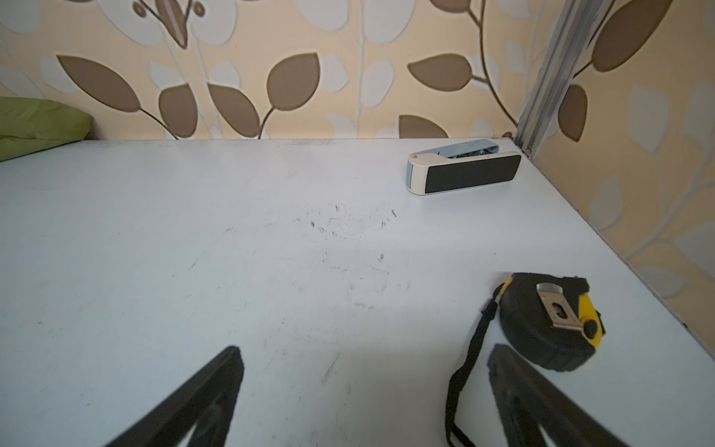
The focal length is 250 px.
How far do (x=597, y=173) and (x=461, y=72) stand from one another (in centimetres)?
25.4

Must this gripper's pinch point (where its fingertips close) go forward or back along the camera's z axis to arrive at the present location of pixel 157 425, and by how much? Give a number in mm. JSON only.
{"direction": "back", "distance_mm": 29}

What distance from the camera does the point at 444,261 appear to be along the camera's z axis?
0.824ft

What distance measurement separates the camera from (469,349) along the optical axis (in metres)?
0.188

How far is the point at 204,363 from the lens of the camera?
184 mm

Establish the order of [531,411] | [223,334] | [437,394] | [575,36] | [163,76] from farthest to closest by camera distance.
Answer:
1. [163,76]
2. [575,36]
3. [223,334]
4. [437,394]
5. [531,411]

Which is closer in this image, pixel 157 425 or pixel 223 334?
pixel 157 425

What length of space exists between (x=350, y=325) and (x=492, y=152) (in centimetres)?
29.9

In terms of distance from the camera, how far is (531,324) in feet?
0.569

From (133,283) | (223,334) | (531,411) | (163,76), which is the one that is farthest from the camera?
(163,76)

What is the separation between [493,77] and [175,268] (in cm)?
53.5

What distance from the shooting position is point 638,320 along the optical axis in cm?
20.7

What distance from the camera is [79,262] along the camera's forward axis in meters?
0.253

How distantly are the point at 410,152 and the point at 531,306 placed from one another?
0.971 ft

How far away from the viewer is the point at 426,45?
423 mm

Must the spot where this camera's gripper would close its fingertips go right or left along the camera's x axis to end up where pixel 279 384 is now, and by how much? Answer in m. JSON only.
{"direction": "left", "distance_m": 0.060}

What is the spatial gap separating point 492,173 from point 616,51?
0.642 ft

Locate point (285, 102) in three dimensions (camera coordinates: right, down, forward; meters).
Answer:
(-0.149, -0.198, 0.461)

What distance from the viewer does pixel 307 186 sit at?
13.70 inches

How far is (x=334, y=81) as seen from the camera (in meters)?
0.445

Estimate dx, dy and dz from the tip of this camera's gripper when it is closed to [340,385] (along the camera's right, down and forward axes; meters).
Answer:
(-0.017, 0.059, 0.080)

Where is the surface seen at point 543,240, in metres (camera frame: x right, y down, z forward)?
(0.190, 0.023, 0.270)

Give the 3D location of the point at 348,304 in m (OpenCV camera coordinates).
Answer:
(-0.015, 0.071, 0.218)

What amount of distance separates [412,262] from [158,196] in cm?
34.1

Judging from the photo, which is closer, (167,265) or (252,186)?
(167,265)

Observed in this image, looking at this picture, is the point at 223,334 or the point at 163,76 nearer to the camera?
the point at 223,334

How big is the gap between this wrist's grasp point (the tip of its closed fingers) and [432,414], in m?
0.106
